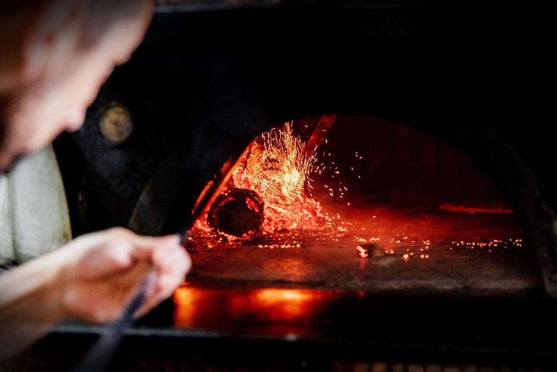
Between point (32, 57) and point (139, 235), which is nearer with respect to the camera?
point (32, 57)

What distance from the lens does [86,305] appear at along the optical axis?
109 cm

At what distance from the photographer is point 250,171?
3750 mm

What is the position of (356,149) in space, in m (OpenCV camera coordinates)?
(1.11, -0.53, 4.36)

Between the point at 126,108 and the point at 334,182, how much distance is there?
10.4 feet

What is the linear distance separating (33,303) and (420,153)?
437cm

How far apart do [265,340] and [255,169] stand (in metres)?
2.66

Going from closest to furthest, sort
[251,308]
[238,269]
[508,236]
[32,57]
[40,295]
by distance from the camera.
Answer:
[32,57] < [40,295] < [251,308] < [238,269] < [508,236]

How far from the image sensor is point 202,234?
3051 mm

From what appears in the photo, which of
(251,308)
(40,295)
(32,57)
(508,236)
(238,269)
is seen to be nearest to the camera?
(32,57)

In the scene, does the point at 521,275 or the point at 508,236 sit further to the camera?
the point at 508,236

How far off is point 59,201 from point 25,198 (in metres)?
0.34

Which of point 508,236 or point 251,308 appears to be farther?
point 508,236

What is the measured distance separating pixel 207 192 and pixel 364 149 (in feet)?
9.47

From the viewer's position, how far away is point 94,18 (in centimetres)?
87

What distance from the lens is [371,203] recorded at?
14.1 feet

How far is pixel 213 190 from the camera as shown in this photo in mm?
2168

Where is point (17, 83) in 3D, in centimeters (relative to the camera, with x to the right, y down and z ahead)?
(-70, -27, 82)

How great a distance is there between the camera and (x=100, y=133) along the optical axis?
1.79m

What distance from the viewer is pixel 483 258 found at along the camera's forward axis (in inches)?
90.9

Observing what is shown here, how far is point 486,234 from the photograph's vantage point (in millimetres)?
3004

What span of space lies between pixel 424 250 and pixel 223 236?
1.84 metres

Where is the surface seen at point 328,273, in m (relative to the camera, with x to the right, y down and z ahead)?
(0.35, 0.60, 2.11)
